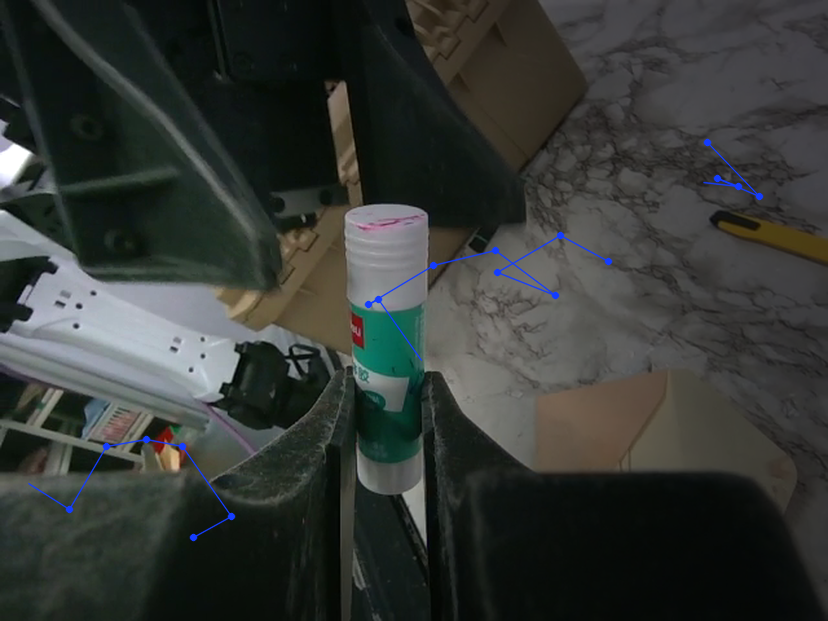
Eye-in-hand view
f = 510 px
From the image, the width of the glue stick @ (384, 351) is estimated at 1.8 cm.
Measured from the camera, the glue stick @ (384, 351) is 12.2 cm away.
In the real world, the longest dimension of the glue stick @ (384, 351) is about 7.8 cm.
